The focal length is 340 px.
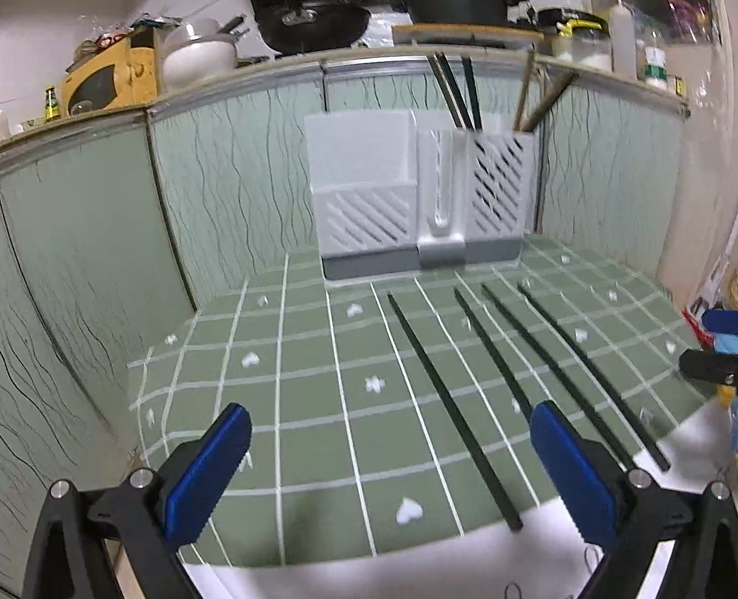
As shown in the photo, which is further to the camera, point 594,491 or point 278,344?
point 278,344

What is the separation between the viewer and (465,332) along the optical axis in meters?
0.287

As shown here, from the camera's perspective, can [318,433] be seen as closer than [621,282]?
Yes

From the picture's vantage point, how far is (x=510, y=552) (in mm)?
128

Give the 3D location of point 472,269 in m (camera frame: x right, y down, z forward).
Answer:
(0.119, -0.035, 0.380)

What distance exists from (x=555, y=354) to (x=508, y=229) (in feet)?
0.553

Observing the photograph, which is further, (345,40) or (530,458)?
(345,40)

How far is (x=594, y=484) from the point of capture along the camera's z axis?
0.060 metres

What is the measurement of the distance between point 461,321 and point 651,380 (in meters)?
0.188

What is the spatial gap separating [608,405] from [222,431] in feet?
0.823

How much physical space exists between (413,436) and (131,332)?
27.79 inches

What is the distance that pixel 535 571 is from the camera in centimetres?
11.5

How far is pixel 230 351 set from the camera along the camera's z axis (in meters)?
0.286

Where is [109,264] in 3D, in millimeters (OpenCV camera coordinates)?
(-548, -80, 558)

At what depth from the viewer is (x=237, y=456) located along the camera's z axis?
0.314 ft

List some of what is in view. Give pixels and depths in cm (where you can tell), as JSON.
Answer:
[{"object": "white slotted utensil holder", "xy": [417, 197], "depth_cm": 33.2}, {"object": "green checked mat", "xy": [334, 390], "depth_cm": 24.2}, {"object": "counter", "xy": [224, 81], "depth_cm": 57.4}, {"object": "green panelled wall", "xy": [86, 258]}]

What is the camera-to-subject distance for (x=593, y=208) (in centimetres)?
64.4

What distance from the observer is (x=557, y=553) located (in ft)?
0.396
